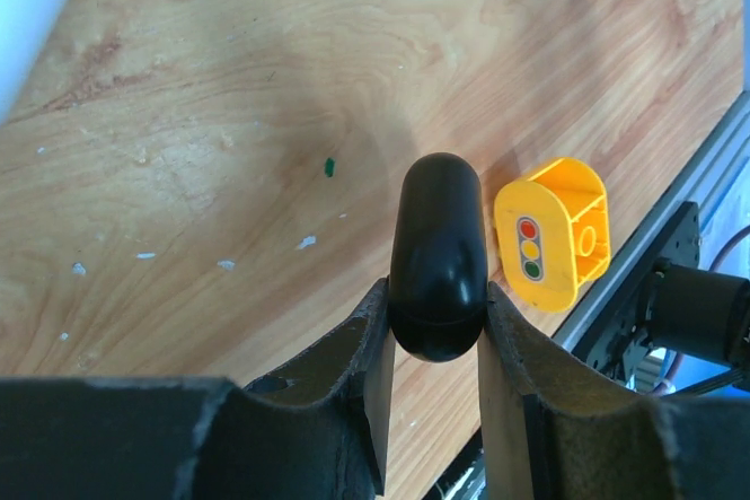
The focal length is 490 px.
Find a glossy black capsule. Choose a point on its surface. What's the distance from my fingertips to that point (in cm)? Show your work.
Where the fingertips would meet: at (438, 291), depth ≈ 14.9 cm
Glossy black capsule: at (439, 252), depth ≈ 11.6 cm
Ahead = object depth − fingertip depth = 11.6 − 14.9 = -3.3 cm
Right of the fingertips ≈ 0.1 cm
Down from the fingertips ≈ -1.3 cm
Distance = √(ahead² + right² + down²) = √((-3.3)² + 0.1² + (-1.3)²) = 3.5 cm
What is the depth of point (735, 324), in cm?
31.0
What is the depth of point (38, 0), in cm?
8.6
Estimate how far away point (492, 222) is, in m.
0.22
